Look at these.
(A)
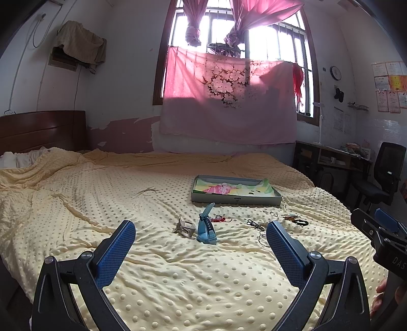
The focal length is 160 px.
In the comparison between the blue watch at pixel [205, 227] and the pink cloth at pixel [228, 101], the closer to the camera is the blue watch.
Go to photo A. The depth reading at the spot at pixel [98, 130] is 1444 mm.
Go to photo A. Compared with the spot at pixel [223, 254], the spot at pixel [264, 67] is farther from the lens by 905 mm.
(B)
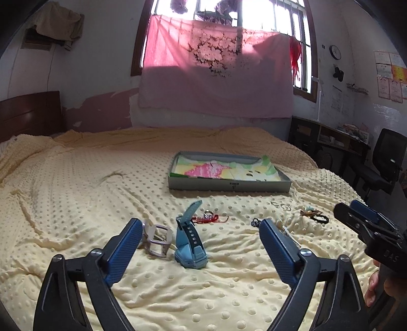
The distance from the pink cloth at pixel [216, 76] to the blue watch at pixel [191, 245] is 1265 mm.
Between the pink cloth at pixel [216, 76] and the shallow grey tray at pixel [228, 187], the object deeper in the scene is the pink cloth.
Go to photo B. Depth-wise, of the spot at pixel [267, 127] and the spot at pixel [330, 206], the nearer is the spot at pixel [330, 206].
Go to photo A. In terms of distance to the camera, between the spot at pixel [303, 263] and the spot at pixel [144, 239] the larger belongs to the spot at pixel [144, 239].
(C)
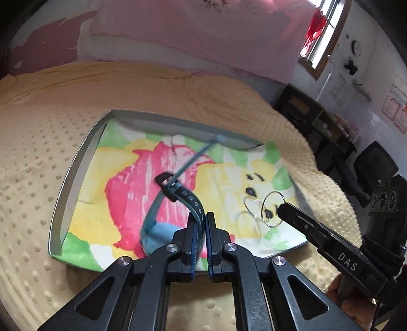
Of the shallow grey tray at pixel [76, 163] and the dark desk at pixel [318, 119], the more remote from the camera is the dark desk.
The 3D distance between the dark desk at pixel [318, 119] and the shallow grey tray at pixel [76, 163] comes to 1176 mm.
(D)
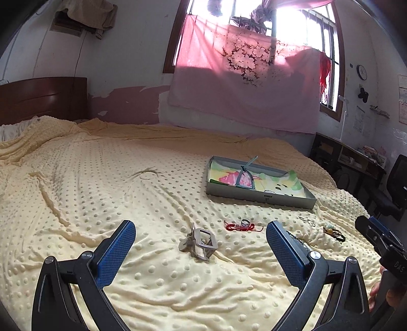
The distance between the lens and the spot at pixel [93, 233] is 201 mm.
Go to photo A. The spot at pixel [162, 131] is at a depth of 1426 mm.
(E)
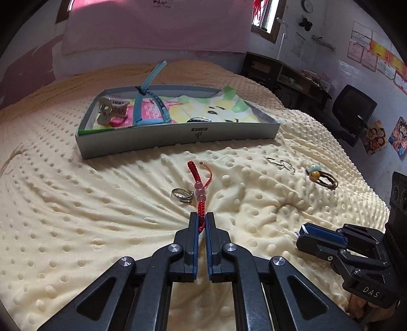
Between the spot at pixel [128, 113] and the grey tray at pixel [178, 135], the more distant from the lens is the spot at pixel [128, 113].
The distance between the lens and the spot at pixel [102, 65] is 659 mm.
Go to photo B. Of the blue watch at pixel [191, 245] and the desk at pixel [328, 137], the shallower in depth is the blue watch.
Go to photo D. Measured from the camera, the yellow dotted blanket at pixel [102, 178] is 378 mm away.
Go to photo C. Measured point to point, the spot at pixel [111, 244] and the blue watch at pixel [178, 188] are 89 mm apart.
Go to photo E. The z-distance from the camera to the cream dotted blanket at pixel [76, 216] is 109 mm.
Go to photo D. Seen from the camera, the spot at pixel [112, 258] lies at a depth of 70 mm.
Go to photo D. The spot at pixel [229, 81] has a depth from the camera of 1081 mm.
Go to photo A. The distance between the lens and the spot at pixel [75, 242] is 240 mm.
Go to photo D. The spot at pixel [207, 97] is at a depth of 1151 mm.
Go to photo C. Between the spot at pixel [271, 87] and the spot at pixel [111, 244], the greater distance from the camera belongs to the spot at pixel [271, 87].
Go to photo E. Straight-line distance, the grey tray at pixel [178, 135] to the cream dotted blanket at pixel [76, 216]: 154 mm.
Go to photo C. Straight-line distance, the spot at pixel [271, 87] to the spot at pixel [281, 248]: 1130 mm.
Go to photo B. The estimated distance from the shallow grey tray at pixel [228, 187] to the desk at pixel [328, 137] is 1235 mm.
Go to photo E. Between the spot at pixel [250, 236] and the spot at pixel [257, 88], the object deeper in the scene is the spot at pixel [257, 88].
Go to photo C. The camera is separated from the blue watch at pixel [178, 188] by 107 mm.
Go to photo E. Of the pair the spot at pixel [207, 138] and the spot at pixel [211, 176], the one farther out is the spot at pixel [207, 138].
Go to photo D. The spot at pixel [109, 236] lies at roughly 201 mm from the camera.
